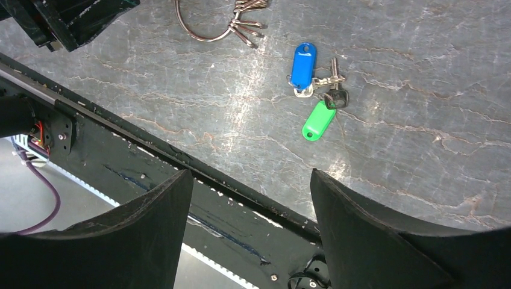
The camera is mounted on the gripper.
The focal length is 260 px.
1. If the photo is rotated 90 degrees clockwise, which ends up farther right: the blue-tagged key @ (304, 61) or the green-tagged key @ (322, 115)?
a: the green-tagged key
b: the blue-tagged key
b
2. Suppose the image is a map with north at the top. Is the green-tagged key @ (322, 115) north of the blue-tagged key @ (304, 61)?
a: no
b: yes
a
